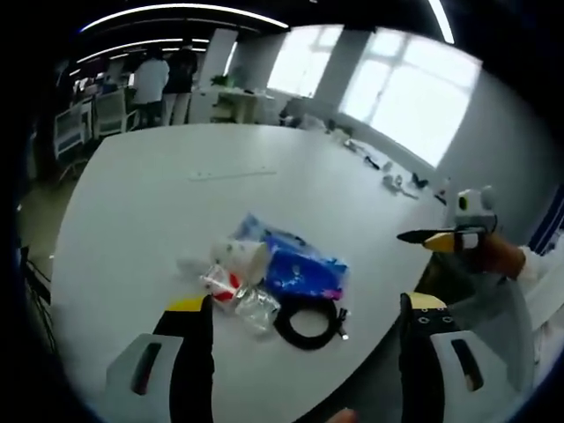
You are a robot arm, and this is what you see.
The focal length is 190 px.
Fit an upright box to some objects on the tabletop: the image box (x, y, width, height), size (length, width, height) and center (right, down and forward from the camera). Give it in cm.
clear plastic wrapper: [234, 288, 46, 47]; [6.4, 5.1, 4.7]; [-4.1, 14.4, 24.8] cm

